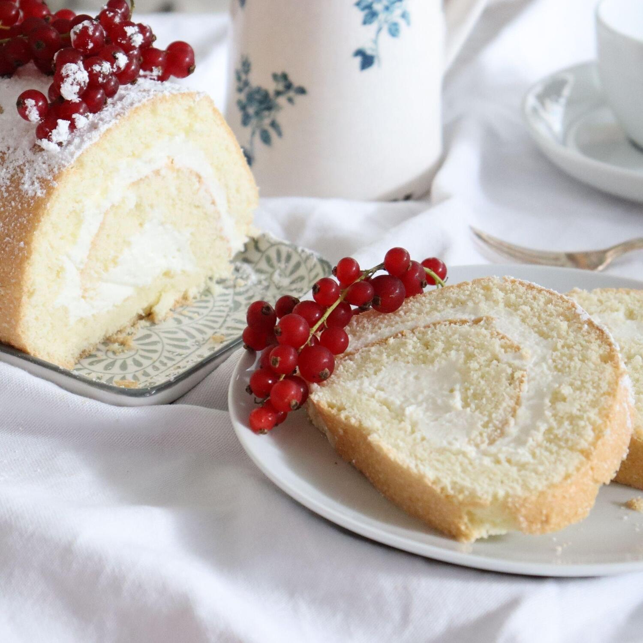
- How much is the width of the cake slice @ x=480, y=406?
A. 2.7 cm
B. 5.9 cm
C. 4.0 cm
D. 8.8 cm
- D
